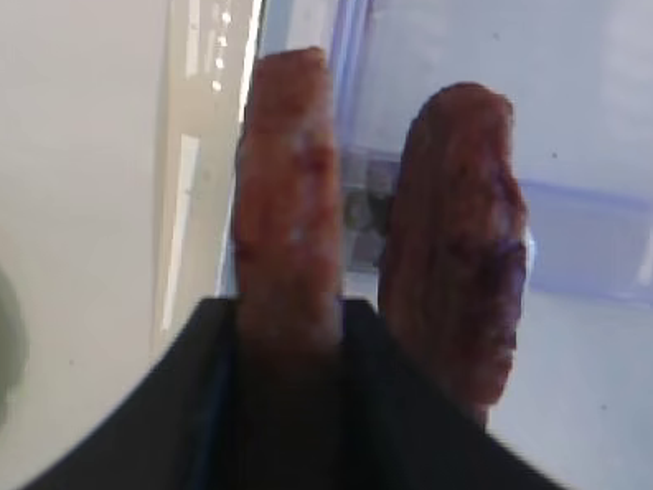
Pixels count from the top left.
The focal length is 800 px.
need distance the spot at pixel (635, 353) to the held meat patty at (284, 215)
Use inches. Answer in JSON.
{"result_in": 7.8}
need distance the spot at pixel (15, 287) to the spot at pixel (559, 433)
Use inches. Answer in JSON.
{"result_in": 7.1}
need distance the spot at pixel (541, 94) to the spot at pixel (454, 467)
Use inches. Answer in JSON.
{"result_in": 7.2}
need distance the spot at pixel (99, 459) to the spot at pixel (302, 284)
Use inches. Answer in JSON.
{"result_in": 1.4}
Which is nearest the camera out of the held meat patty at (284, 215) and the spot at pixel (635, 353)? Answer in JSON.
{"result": "held meat patty at (284, 215)"}
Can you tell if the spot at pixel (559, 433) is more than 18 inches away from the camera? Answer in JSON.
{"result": false}
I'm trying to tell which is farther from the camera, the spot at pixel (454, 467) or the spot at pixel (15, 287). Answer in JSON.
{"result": "spot at pixel (15, 287)"}
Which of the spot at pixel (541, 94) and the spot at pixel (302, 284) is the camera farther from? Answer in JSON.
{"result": "spot at pixel (541, 94)"}
